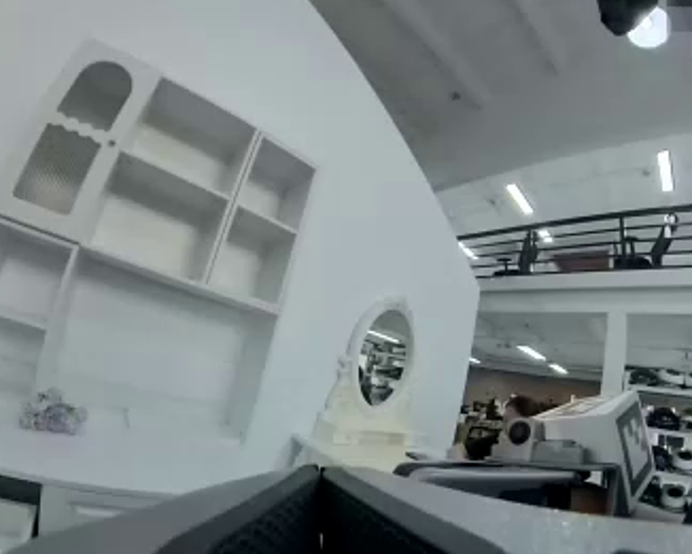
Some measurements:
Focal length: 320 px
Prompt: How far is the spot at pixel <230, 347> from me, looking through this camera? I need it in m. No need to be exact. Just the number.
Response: 1.3

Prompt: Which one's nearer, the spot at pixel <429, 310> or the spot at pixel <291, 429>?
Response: spot at pixel <291, 429>

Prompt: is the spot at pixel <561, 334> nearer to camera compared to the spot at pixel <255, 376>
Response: no

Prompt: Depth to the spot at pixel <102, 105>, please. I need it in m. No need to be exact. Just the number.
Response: 0.8

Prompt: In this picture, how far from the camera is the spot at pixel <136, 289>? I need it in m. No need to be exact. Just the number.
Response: 1.0

